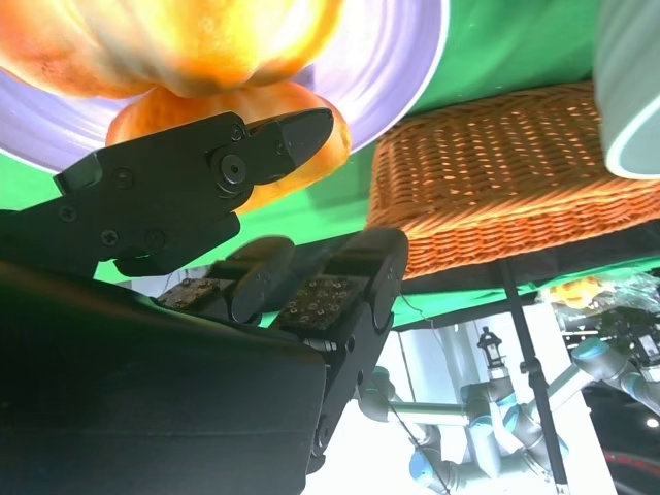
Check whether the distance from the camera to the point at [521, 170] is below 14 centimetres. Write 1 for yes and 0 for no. 0
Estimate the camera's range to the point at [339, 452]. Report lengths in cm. Around 178.0 centimetres.
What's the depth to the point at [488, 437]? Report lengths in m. Around 1.496 metres.
